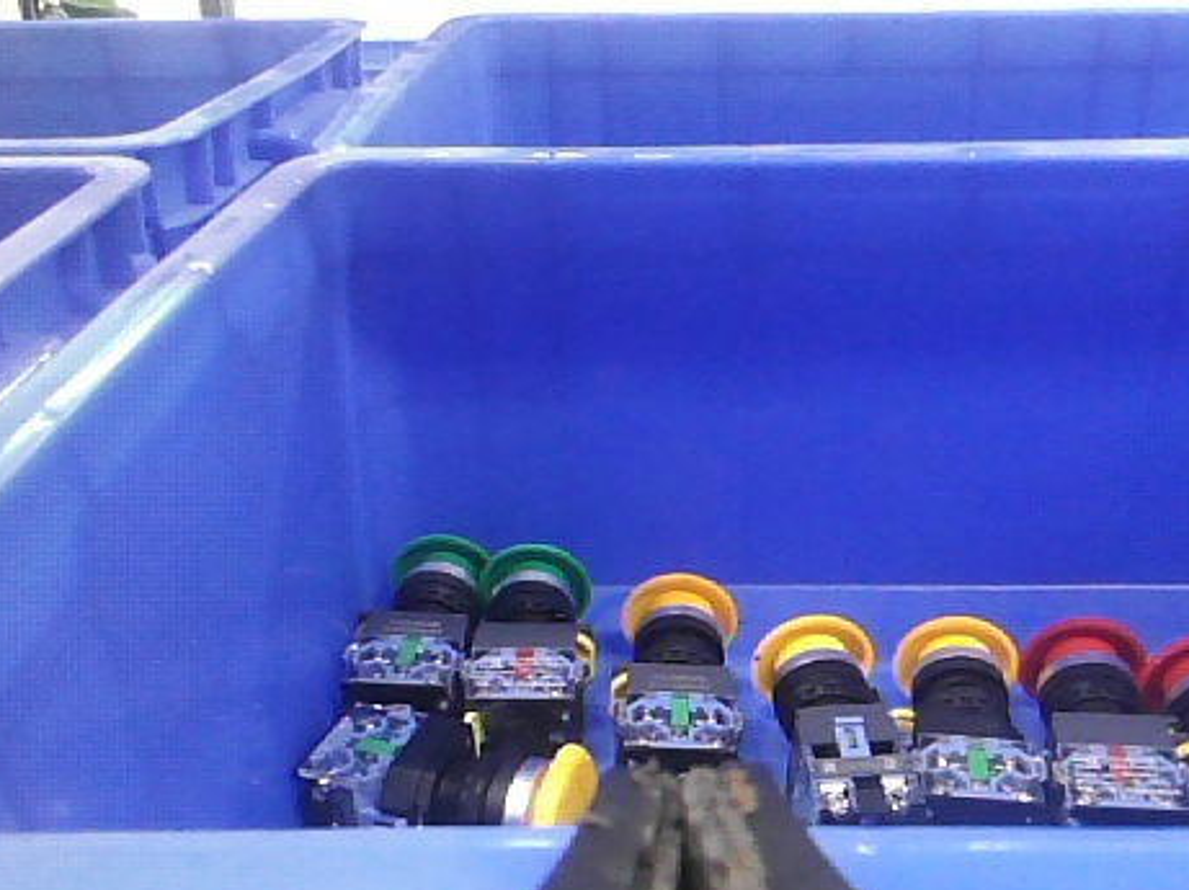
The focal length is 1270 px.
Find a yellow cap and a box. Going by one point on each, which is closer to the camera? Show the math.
Yellow cap: pixel (805, 633), depth: about 38.3 cm
Box: pixel (901, 385), depth: about 42.4 cm
Comparison: 38.3 < 42.4
Answer: yellow cap
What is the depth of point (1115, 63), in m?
0.660
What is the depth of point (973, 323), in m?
0.413
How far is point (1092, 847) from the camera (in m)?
0.147
